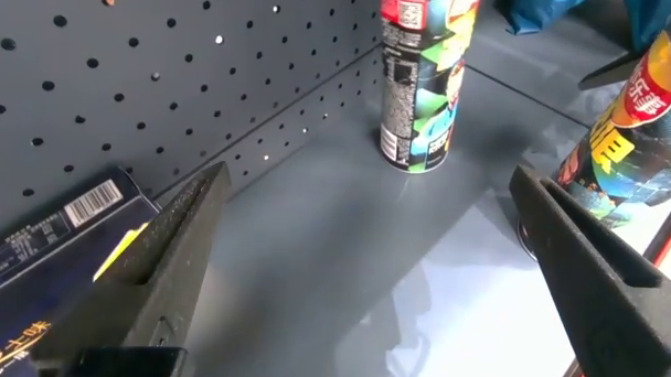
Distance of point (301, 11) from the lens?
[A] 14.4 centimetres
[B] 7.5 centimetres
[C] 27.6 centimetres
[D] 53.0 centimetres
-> C
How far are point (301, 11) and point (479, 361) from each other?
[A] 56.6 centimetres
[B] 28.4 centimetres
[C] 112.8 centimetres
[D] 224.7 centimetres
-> B
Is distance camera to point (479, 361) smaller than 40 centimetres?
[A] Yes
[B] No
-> A
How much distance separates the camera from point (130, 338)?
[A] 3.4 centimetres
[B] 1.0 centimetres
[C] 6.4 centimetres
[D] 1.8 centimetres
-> C
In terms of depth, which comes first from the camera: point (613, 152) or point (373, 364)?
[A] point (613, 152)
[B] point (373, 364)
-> A
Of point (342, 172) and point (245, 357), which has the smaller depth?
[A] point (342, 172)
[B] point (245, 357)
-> B
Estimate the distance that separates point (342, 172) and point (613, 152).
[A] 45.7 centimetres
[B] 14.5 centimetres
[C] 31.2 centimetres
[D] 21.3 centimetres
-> D
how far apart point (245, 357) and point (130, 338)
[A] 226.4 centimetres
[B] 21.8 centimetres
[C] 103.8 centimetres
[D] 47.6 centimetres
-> B
